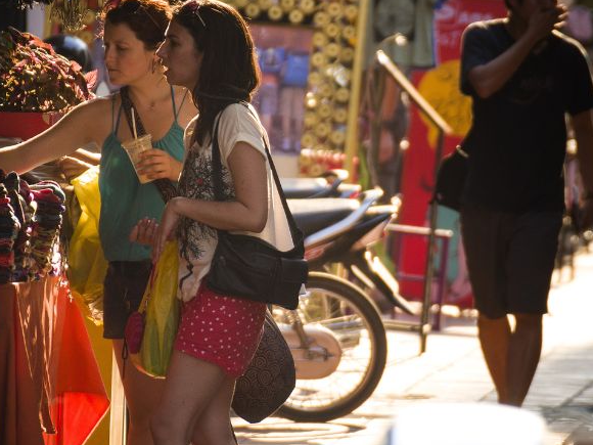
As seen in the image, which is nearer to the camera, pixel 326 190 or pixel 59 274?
pixel 59 274

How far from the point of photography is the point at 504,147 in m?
15.7

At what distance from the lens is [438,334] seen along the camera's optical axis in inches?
979

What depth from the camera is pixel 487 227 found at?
1574cm

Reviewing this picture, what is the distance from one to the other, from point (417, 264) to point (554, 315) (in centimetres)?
181

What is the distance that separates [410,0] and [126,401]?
40.8ft

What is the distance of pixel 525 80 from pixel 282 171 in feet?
25.8

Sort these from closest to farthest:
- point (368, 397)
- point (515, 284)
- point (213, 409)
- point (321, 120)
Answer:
point (213, 409) < point (515, 284) < point (368, 397) < point (321, 120)

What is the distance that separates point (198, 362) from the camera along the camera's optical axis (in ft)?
35.4

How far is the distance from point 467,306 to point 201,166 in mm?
15414

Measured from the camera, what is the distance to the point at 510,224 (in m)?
15.7

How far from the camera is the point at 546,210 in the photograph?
612 inches

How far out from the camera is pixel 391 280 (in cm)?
2047

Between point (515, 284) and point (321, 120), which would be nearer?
point (515, 284)

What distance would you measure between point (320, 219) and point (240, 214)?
312 inches

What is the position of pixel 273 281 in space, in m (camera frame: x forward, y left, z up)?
(10.81, 0.07, -0.18)

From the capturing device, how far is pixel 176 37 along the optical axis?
36.0ft

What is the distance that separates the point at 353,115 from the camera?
23.2 meters

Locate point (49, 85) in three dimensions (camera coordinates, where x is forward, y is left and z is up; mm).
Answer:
(12316, 864, 479)

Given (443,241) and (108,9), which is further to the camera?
(443,241)

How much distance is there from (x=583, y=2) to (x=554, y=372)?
1041 inches

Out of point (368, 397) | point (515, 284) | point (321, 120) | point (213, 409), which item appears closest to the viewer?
point (213, 409)

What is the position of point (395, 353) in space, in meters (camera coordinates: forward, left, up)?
(22.78, -0.64, -0.85)
